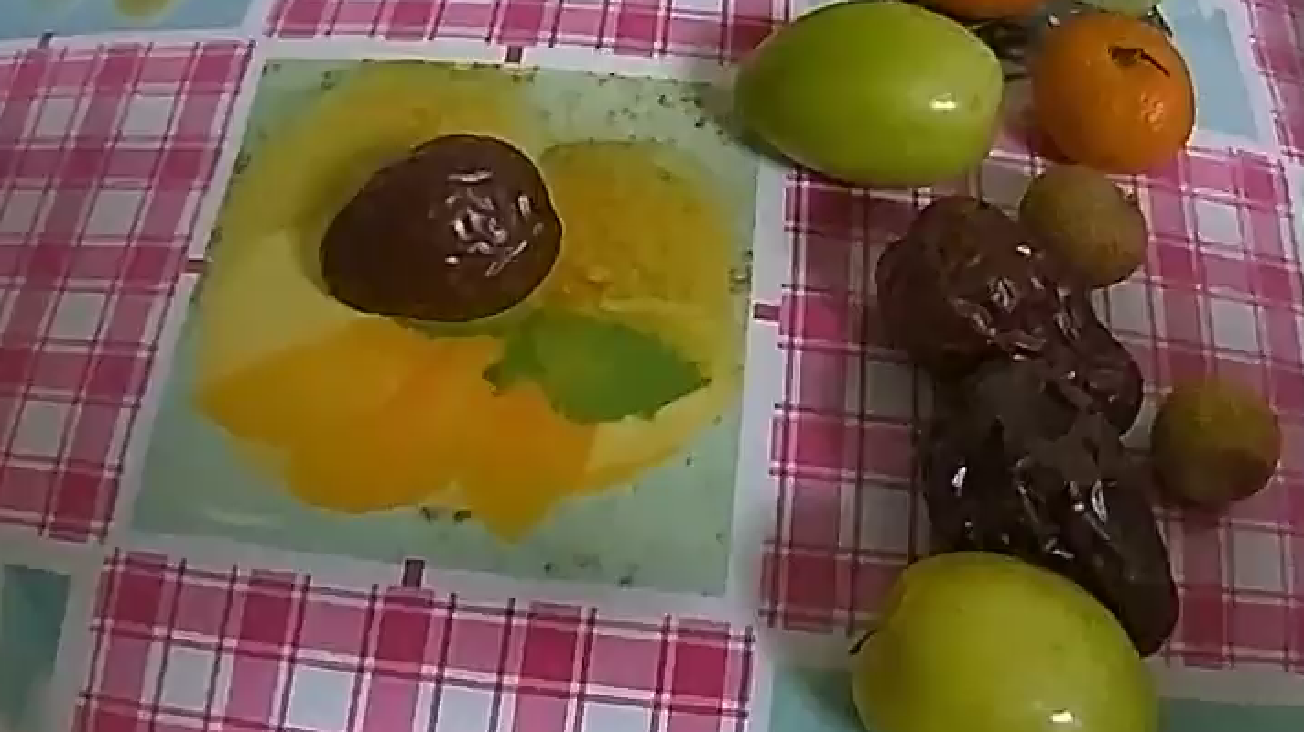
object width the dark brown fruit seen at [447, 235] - 44 mm
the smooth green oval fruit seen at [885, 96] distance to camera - 194 mm
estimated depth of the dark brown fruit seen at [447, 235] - 191 mm
